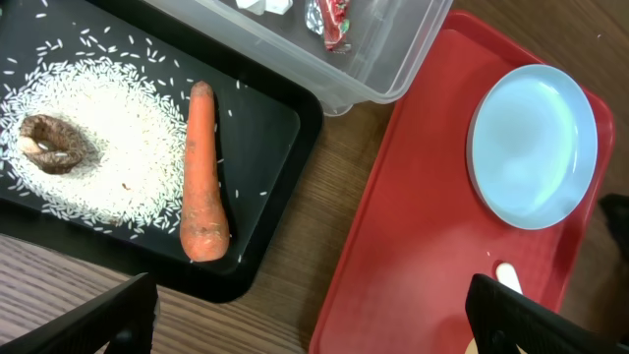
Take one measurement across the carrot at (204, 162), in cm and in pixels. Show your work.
Actual size ≈ 14.5 cm
Edge pixels: (204, 83), (204, 261)
Apparent size = 261 - 83 = 178 px
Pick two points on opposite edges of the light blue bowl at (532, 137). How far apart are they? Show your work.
Actual size ≈ 18.6 cm
Edge pixels: (532, 65), (532, 228)
Apparent size = 228 - 65 = 163 px
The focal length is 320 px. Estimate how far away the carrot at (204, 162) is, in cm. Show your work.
Distance from the camera = focal length × actual size / apparent size = 320 × 14.5 / 178 = 26.1 cm
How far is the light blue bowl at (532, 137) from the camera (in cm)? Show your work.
Distance from the camera = focal length × actual size / apparent size = 320 × 18.6 / 163 = 36.5 cm
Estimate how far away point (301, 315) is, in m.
0.313
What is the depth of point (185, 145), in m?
0.271
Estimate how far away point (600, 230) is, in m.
0.423
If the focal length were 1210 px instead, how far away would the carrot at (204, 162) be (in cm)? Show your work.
Distance from the camera = focal length × actual size / apparent size = 1210 × 14.5 / 178 = 98.6 cm
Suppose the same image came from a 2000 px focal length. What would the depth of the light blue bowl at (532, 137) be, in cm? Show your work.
Distance from the camera = focal length × actual size / apparent size = 2000 × 18.6 / 163 = 228.2 cm
